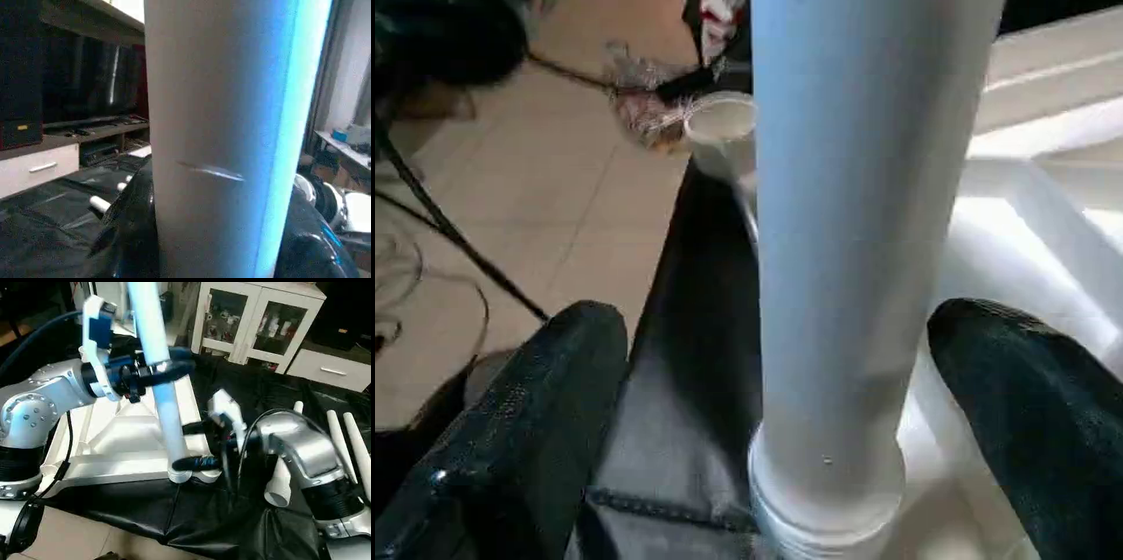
Which of the point at column 630, row 383 or the point at column 944, row 437 is the shorter distance from the camera?
A) the point at column 630, row 383
B) the point at column 944, row 437
B)
Which of the point at column 450, row 447 or the point at column 1107, row 197 is the shorter distance from the camera?
A) the point at column 1107, row 197
B) the point at column 450, row 447
B)
Which of the point at column 580, row 426 or the point at column 984, row 230 is the shorter distance from the camera?
A) the point at column 984, row 230
B) the point at column 580, row 426
B)
I need to know: is the point at column 1100, row 87 over 50 cm from the camera?
A) No
B) Yes
A)
